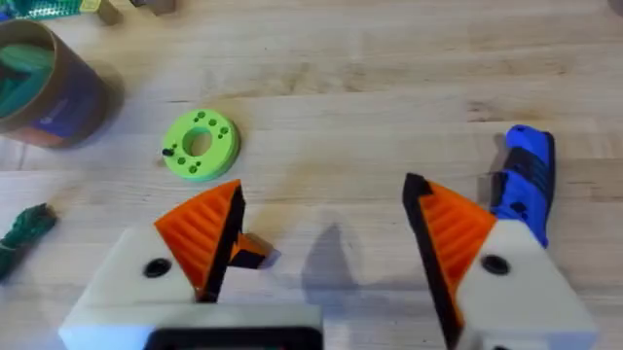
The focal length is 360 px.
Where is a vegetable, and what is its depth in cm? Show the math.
Position in the image: (23, 228)
Edge pixels: (9, 229), (31, 248)
Size in the image = √((31 - 9)² + (248 - 229)²) = 29 px
Real size ≈ 3.6 cm
Distance from the camera = focal length × real size / size in the image = 360 × 3.6 / 29 = 44.7 cm
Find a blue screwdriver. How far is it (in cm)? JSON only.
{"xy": [527, 185], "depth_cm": 34.1}
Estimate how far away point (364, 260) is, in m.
0.38
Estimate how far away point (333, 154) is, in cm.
41.7
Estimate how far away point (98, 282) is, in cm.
11.3
